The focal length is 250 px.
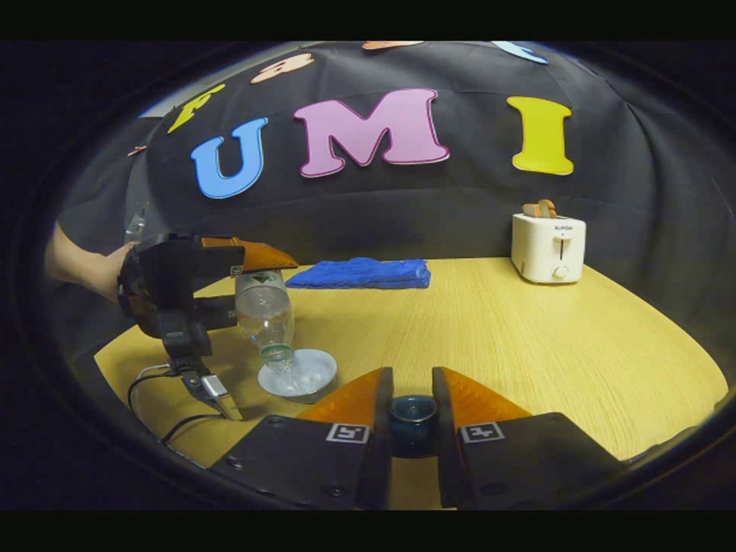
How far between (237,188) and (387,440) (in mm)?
815

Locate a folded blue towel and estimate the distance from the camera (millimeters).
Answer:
[359,273], 596 millimeters

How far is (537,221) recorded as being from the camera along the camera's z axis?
14.96 inches

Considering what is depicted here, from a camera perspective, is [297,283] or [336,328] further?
[297,283]

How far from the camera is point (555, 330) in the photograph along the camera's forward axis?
0.265 meters

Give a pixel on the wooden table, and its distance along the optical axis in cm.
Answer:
[532,336], 26.9 cm

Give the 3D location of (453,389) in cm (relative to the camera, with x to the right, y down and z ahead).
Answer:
(4.0, 6.4, 10.3)

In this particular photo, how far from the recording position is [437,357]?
28.1 centimetres

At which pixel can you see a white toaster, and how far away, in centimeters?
(549, 249), 37.6 centimeters

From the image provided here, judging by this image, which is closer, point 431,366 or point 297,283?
point 431,366

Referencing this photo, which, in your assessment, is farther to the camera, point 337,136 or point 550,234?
point 337,136

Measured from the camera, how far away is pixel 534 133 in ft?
1.342

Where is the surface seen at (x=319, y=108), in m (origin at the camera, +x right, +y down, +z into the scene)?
(-0.161, -0.518, 0.518)

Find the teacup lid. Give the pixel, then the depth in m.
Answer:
[412, 418], 0.091 m

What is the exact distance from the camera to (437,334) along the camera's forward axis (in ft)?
1.096

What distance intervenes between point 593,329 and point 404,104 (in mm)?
680

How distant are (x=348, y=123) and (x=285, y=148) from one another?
0.193 m

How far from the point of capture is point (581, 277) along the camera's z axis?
40.3cm

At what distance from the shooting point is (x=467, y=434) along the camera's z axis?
0.060 m

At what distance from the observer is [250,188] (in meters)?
0.655

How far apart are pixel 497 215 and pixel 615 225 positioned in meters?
0.407
